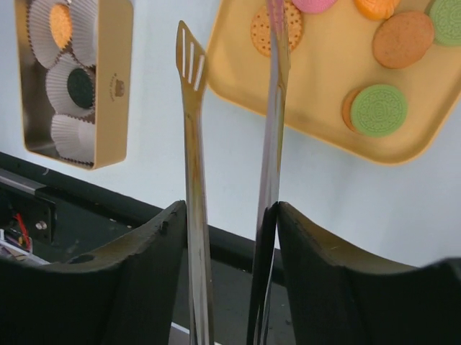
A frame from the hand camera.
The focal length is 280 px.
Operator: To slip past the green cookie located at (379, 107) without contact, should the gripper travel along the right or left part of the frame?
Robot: left
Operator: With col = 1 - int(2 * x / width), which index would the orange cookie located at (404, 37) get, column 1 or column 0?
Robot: column 0
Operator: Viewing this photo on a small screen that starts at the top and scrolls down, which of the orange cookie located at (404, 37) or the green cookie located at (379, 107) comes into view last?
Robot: the green cookie
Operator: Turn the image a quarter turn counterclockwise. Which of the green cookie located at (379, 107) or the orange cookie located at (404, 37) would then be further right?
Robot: the green cookie
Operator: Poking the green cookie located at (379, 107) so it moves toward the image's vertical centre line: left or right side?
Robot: right
